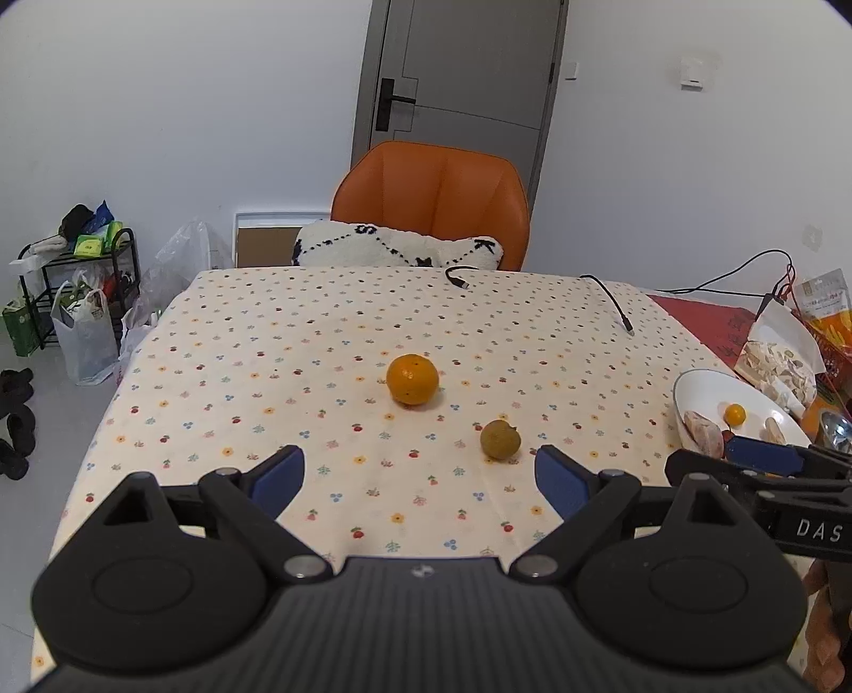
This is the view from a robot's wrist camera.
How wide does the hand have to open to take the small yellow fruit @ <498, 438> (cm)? 2.7cm
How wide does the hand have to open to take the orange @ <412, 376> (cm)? 3.9cm
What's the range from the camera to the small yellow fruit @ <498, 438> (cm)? 25.7cm
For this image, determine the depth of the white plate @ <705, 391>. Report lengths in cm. 33.1cm
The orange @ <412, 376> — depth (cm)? 28.8cm
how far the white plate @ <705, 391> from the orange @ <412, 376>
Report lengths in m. 0.302m
